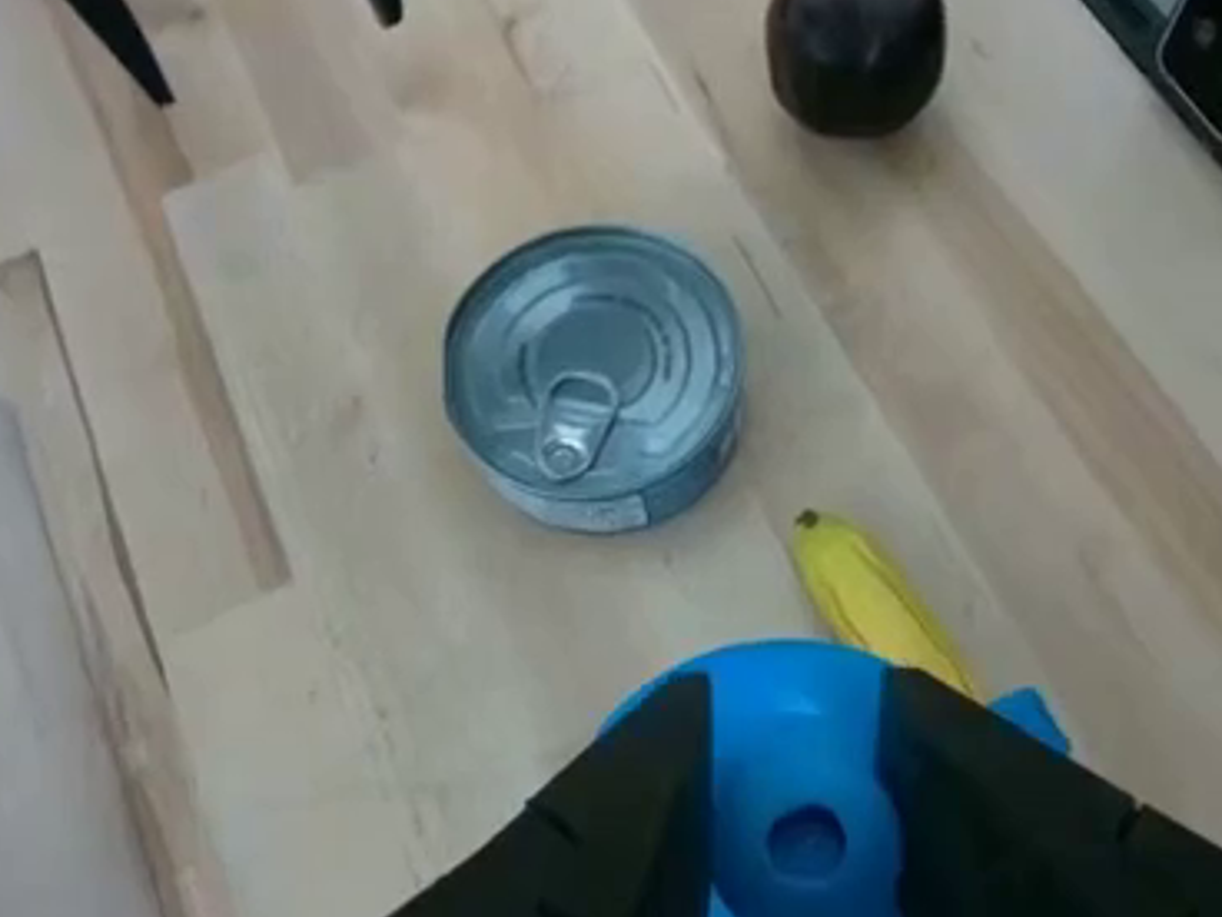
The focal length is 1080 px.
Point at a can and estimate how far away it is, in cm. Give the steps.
Location: (596, 373)
Edges: (594, 227), (594, 529)
Apparent size = 529 − 227 = 302 px
Real size ≈ 8.9 cm
Distance = focal length × real size / apparent size = 1080 × 8.9 / 302 = 31.8 cm
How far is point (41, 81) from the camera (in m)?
0.387
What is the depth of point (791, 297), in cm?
33.7
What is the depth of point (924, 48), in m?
0.319
